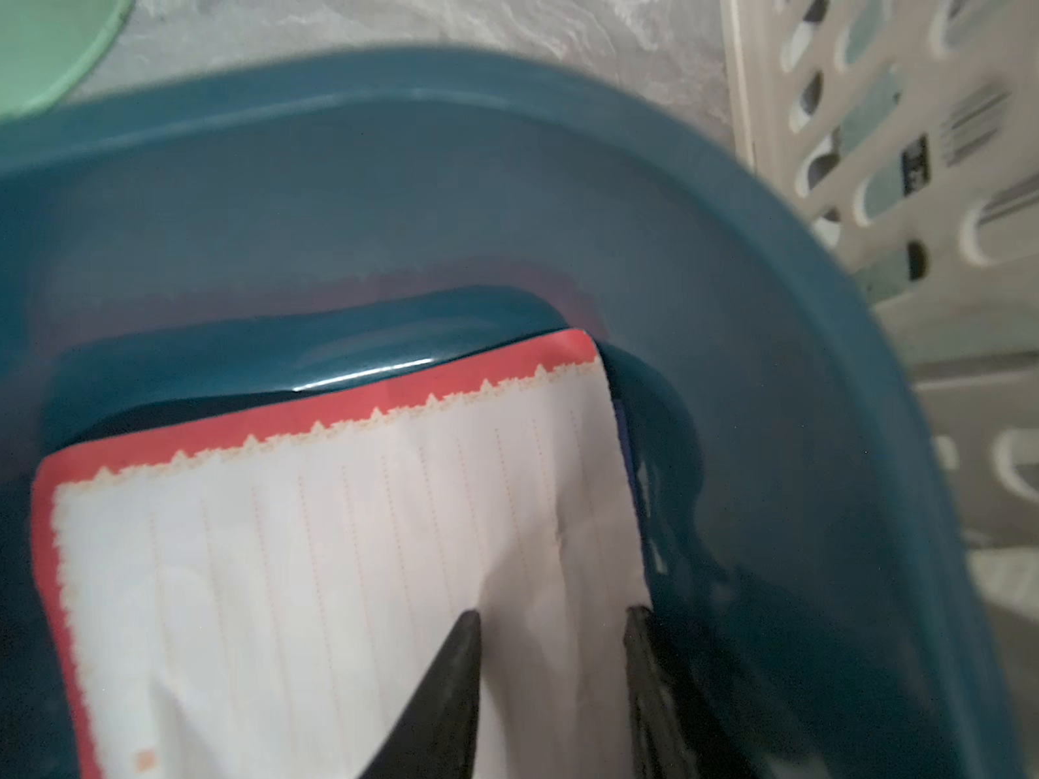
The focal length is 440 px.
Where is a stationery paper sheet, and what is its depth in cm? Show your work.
Location: (267, 553)
Endpoints: (62, 666), (638, 547)
Size in the image = √((638 - 62)² + (666 - 547)²) = 588 px
Real size ≈ 11.8 cm
Depth = focal length × real size / size in the image = 440 × 11.8 / 588 = 8.8 cm
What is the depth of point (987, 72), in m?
0.053
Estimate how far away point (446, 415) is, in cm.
9.5
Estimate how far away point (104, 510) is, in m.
0.089
